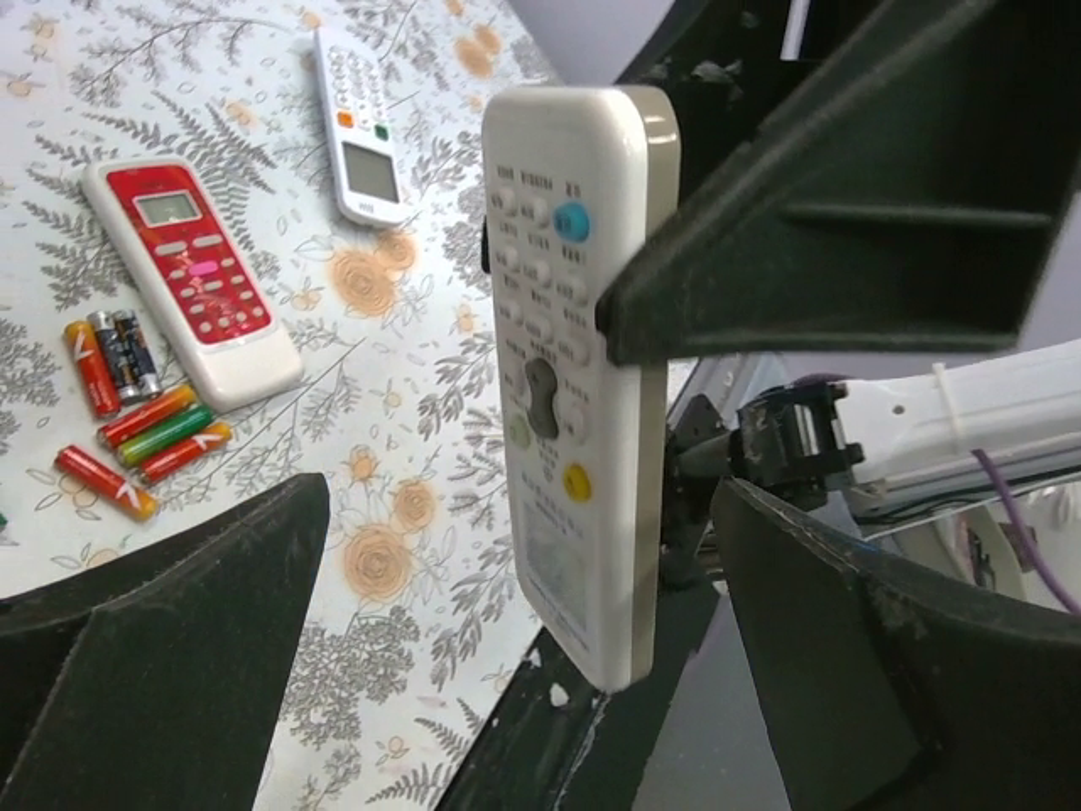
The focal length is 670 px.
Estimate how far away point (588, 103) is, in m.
0.100
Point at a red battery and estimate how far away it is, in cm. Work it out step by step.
Position in the image: (215, 435)
Edge pixels: (139, 478), (228, 428)
Size in the image = √((228 - 139)² + (478 - 428)²) = 102 px
Actual size ≈ 4.4 cm
Depth = focal length · actual size / size in the image = 670 · 4.4 / 102 = 28.9 cm
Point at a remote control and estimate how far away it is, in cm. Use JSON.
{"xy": [580, 159], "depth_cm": 10.3}
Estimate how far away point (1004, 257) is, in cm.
11.7
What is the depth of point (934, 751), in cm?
7.0
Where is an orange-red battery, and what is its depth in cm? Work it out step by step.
Position in the image: (80, 338)
Edge pixels: (75, 321), (111, 414)
Size in the image = √((111 - 75)² + (414 - 321)²) = 100 px
Actual size ≈ 4.4 cm
Depth = focal length · actual size / size in the image = 670 · 4.4 / 100 = 29.5 cm
